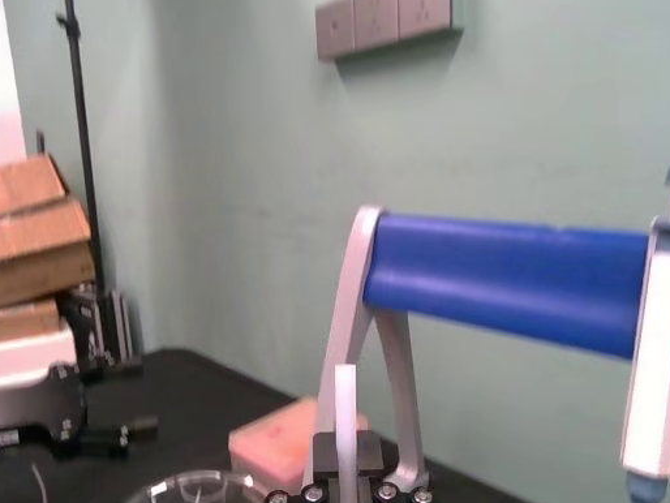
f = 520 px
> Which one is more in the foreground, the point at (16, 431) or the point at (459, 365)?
the point at (16, 431)
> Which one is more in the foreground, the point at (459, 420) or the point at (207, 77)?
the point at (459, 420)
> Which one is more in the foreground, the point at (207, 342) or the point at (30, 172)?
the point at (207, 342)
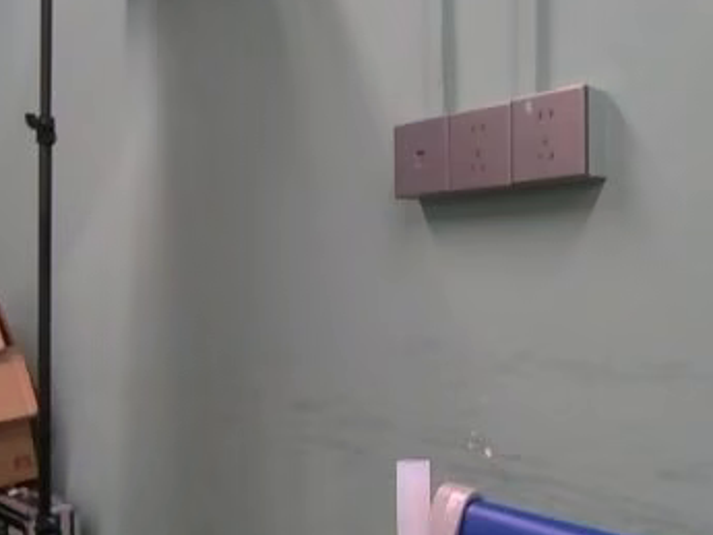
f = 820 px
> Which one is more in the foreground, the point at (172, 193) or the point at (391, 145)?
the point at (391, 145)
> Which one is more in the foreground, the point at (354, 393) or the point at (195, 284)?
the point at (354, 393)
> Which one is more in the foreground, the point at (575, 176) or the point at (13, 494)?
the point at (575, 176)
